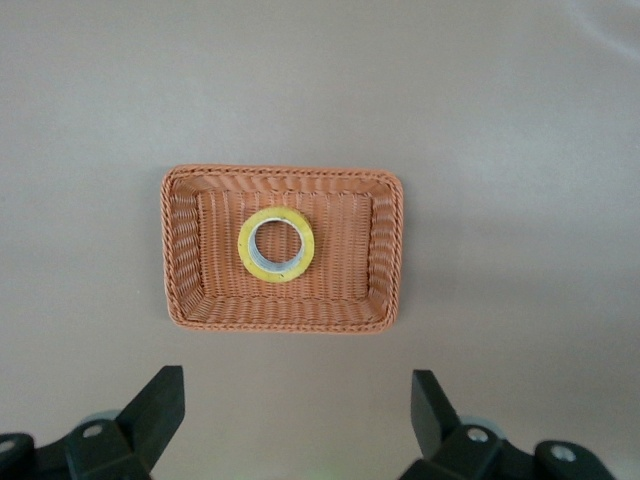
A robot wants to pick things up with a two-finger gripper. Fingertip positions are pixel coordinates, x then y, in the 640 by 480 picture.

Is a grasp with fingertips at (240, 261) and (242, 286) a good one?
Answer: No

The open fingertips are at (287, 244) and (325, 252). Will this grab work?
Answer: Yes

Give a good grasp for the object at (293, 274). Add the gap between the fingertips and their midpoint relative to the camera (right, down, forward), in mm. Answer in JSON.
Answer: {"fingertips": [[233, 238], [263, 240]], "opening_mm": 45, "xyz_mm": [-114, -7, 594]}

